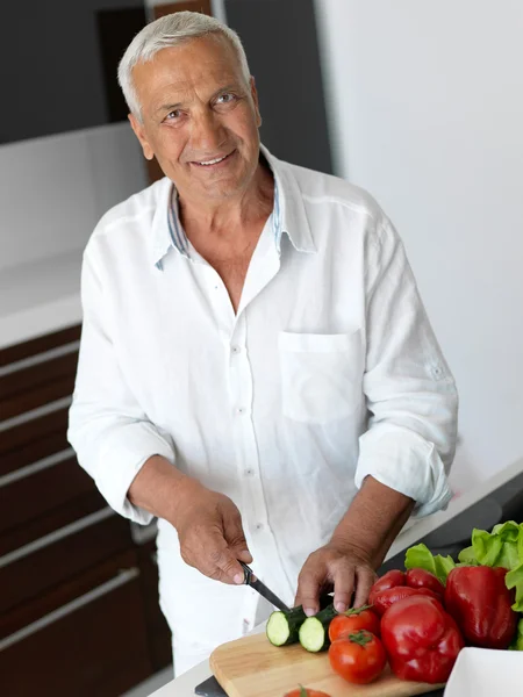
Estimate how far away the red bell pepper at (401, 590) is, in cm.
110.8
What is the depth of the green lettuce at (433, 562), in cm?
118.2
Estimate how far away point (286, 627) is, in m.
1.128
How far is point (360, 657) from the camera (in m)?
1.027
